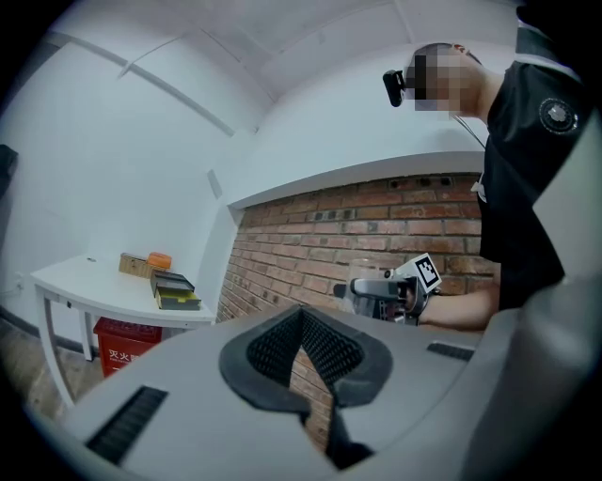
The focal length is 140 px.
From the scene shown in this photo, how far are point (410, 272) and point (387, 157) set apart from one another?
1.161ft

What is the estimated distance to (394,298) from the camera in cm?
18.8

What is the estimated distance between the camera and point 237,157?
1.04 m

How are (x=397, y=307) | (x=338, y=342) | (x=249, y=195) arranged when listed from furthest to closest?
(x=249, y=195) > (x=397, y=307) > (x=338, y=342)

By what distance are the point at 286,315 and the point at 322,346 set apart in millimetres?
31

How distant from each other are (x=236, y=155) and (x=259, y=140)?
26.4cm

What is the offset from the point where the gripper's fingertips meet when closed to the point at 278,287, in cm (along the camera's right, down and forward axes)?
(-10.9, 17.0, 52.3)

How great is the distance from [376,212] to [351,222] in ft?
0.33

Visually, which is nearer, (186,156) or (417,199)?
(417,199)

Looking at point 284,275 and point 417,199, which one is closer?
point 417,199

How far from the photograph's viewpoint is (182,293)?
0.57 meters

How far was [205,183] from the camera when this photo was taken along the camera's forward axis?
3.211ft

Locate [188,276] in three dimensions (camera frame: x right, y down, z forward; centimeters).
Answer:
(-85.3, 28.1, 89.7)

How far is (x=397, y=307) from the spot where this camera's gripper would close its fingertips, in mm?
209

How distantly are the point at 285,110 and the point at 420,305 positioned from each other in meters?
1.64

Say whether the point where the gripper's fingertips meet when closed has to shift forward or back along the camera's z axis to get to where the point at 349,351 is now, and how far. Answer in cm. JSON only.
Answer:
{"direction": "back", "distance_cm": 5.1}

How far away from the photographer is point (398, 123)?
36.4 centimetres

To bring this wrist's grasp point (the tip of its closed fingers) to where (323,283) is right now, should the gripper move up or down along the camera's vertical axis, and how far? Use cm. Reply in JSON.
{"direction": "down", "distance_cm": 11.0}

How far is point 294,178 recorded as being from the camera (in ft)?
1.93

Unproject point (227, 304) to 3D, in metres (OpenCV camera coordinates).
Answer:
(-0.499, 0.443, 0.851)

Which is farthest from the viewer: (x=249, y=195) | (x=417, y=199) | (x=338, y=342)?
(x=249, y=195)

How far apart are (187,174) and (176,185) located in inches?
4.98

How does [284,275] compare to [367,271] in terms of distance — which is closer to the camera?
[367,271]

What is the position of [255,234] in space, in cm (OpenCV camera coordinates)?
(-29.4, -3.5, 89.2)

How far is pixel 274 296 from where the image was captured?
0.63m

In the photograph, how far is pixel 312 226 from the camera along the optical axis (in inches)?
24.81

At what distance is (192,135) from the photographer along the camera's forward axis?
0.83 meters
